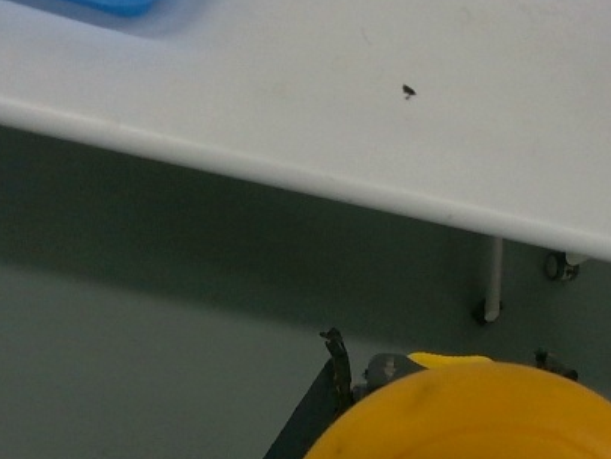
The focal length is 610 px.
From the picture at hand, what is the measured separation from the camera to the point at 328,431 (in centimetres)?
7.4

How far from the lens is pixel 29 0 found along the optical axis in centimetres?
40.2

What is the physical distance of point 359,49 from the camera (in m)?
0.421

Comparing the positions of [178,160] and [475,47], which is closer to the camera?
[178,160]

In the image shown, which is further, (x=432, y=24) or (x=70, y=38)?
(x=432, y=24)

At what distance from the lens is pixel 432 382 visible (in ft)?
0.241

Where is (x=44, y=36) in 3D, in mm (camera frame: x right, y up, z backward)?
(-159, 118, -393)

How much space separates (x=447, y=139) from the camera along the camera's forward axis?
38.6cm

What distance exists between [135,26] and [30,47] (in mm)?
62

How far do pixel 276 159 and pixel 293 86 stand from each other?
0.060 meters

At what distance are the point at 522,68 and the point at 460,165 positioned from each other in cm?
11.4

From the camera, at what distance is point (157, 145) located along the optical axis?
1.192ft

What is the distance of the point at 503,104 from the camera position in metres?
0.410

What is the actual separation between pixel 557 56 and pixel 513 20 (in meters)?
0.046

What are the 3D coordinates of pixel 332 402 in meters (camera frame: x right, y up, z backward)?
(0.004, -0.025, -0.086)

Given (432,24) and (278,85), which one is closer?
(278,85)

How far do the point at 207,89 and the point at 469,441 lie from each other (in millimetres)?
346

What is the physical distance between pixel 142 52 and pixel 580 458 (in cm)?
38.2

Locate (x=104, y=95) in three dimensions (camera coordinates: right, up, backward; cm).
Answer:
(-11.7, 7.9, -37.3)

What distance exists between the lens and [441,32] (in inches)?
17.39

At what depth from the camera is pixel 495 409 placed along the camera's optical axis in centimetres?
6.9
